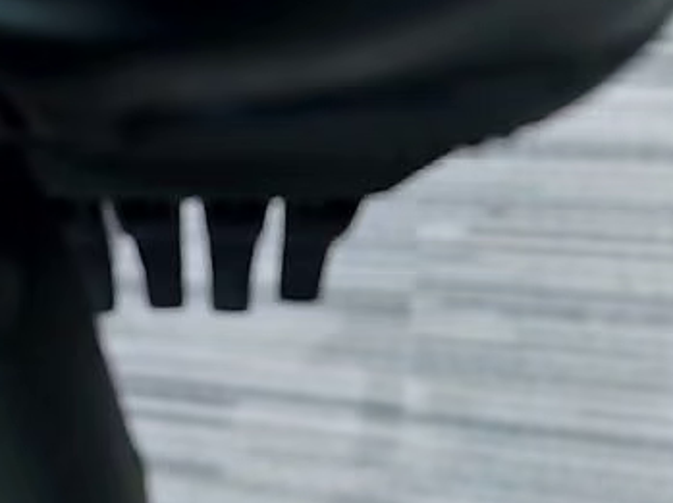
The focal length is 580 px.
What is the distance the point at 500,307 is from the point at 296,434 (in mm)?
263

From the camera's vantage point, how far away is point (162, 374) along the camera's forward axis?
650mm

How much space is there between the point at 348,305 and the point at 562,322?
22.3 cm

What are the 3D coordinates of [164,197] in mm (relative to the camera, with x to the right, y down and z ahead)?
(-22, -7, 73)

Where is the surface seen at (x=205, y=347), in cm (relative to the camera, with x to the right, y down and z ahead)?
(-15.4, 11.4, 66.2)

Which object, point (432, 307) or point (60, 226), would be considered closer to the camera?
point (60, 226)

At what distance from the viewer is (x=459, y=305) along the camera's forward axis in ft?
2.215

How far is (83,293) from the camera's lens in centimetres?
6.7

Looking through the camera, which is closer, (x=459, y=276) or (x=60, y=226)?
(x=60, y=226)

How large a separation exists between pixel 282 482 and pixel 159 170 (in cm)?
59.5

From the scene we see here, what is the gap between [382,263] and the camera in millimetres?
699

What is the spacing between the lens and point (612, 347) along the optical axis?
0.654 m

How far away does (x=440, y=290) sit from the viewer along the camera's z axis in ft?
2.241

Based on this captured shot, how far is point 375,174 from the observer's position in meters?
0.072

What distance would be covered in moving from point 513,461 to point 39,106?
63.3 cm

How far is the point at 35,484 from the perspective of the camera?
2.27 inches

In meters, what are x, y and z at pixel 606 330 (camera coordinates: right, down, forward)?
(0.276, 0.087, 0.662)

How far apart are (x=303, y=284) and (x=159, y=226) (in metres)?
0.036

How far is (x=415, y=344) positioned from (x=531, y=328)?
120mm

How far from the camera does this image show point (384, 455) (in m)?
0.610

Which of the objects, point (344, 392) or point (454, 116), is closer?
point (454, 116)
